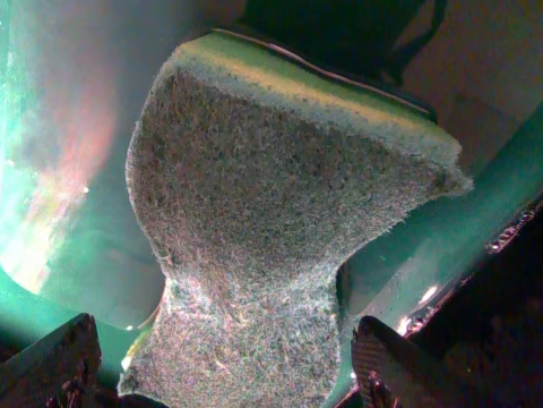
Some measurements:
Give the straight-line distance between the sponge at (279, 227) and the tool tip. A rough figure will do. roughly 4cm
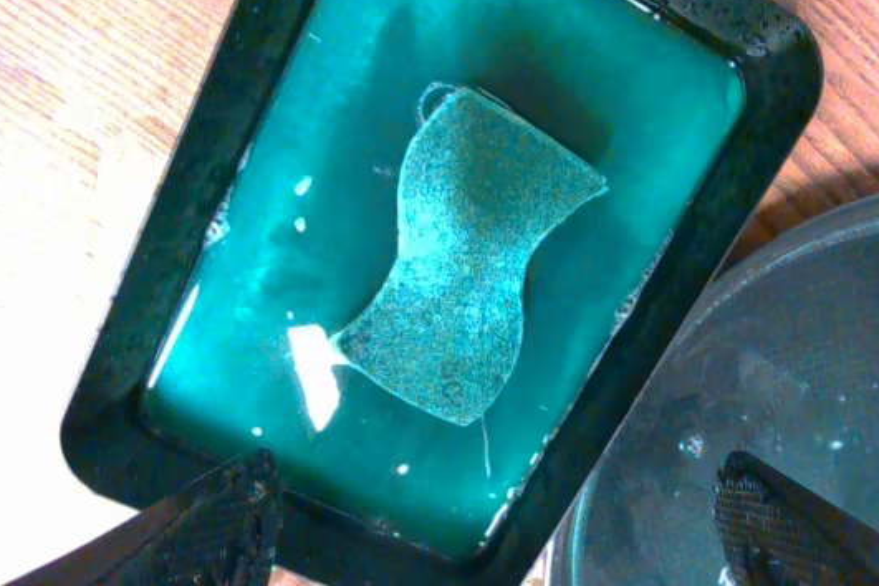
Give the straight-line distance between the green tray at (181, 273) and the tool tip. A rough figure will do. roughly 18cm
